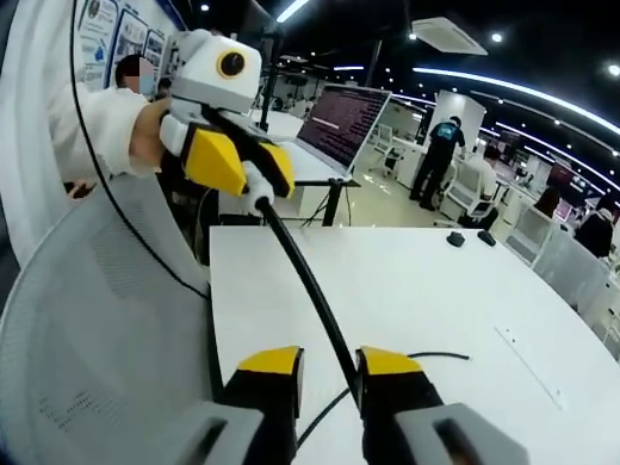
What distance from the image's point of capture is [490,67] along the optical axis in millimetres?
2685

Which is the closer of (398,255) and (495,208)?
(398,255)

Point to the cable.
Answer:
(305, 284)

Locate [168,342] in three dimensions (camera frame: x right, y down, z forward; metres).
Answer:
(-0.177, 0.132, 0.251)

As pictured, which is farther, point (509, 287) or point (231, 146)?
point (509, 287)

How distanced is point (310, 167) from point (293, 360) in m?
0.59

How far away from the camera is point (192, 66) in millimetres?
160

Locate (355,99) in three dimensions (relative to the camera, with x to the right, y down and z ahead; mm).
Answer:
(120, -371, 621)

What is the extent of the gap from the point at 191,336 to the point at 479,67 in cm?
507.0

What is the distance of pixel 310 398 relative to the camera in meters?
0.28

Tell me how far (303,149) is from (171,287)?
0.62 meters

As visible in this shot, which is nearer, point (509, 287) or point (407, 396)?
point (407, 396)

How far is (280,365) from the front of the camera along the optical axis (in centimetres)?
9.2

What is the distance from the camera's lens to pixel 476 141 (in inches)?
188.85

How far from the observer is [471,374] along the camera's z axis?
1.078ft

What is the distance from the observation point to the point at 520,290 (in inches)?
23.96

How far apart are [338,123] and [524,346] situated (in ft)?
2.56

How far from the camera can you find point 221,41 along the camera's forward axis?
16.1 cm
